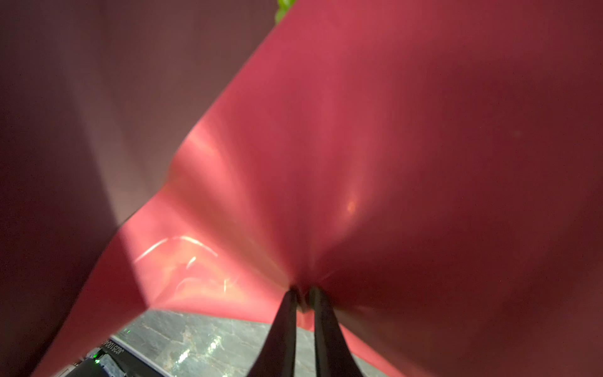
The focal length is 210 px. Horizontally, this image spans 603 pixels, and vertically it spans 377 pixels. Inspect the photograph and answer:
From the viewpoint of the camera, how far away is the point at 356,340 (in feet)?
0.34

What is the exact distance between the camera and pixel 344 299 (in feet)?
0.33

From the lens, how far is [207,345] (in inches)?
6.25

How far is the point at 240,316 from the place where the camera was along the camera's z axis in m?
0.13

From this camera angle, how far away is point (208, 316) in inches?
5.66

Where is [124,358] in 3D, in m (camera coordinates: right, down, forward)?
(-0.211, 0.194, 0.248)

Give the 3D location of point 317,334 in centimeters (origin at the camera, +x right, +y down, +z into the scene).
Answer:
(0.5, 4.8, 7.1)

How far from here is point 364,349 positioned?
104 mm

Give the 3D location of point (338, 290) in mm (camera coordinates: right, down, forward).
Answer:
(16, 49, 101)

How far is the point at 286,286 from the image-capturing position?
0.11m

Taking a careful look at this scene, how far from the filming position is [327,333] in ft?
0.22

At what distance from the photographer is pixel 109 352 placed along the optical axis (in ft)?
0.84
